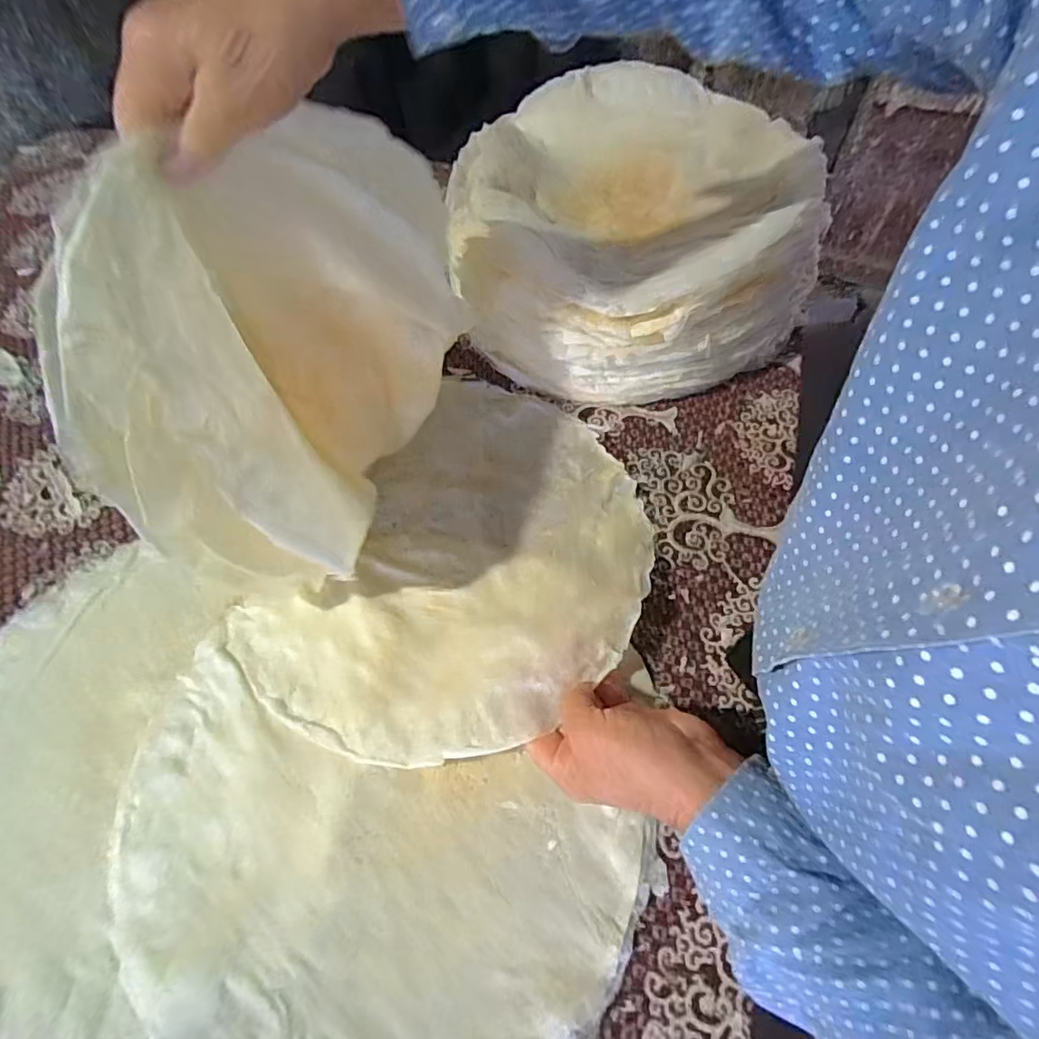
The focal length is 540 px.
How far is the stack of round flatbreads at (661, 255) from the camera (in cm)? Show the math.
Edges: (448, 224), (829, 224)
Actual size ≈ 38.3 cm
Size in the image = 829 - 448 = 381 px
Distance from the camera = focal length · actual size / size in the image = 540 · 38.3 / 381 = 54.3 cm
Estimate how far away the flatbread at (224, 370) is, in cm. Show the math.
Edges: (301, 104), (301, 579)
Actual size ≈ 30.9 cm
Size in the image = 579 - 104 = 475 px
Distance from the camera = focal length · actual size / size in the image = 540 · 30.9 / 475 = 35.1 cm
